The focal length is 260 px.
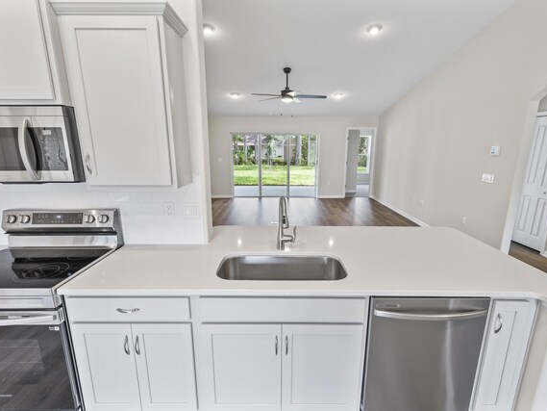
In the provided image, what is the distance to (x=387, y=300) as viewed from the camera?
3.96ft

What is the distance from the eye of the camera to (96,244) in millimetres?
1711

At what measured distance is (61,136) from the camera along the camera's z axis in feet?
4.47

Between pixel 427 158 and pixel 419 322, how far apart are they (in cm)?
452

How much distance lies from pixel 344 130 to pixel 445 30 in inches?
159

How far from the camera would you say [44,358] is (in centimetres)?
133

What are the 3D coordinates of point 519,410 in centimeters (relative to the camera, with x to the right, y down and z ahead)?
(127, 106, 129)

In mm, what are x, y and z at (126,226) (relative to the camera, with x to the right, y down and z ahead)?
(-973, 141, 1770)

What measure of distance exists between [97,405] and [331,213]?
213 inches

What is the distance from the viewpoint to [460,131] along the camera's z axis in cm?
394

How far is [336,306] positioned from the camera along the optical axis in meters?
1.24

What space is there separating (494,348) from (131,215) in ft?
7.22

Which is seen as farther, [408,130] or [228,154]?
[228,154]

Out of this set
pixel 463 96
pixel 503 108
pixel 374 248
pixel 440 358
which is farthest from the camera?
pixel 463 96

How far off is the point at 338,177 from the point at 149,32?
7.09m

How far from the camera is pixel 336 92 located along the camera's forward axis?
5.66 meters

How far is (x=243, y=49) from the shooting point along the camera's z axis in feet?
13.2

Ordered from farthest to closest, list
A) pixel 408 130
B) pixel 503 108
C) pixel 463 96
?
1. pixel 408 130
2. pixel 463 96
3. pixel 503 108

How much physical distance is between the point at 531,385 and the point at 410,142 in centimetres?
511

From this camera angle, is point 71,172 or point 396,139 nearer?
point 71,172

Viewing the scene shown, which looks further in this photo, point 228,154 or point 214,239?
point 228,154

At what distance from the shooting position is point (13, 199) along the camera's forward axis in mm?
1774

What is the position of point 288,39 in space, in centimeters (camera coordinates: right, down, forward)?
(23, -238, 374)
